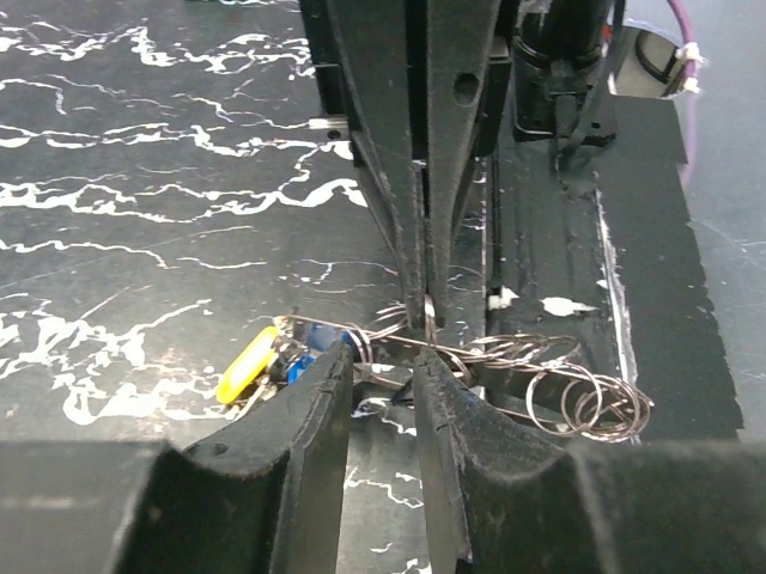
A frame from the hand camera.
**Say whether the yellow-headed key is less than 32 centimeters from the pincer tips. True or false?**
True

